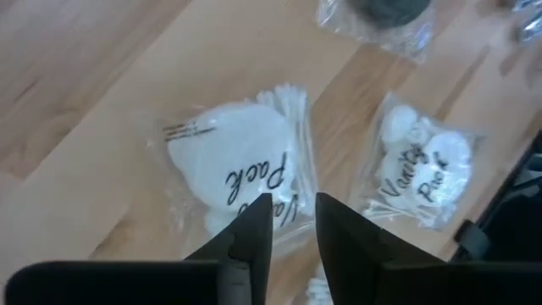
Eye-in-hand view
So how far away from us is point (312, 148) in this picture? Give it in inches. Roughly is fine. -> 7 in
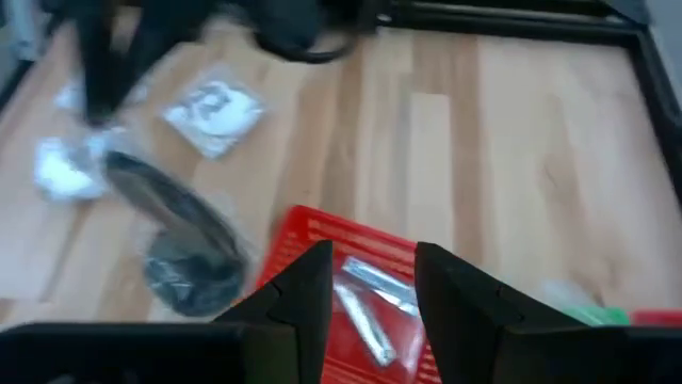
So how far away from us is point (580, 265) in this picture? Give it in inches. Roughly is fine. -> 13 in
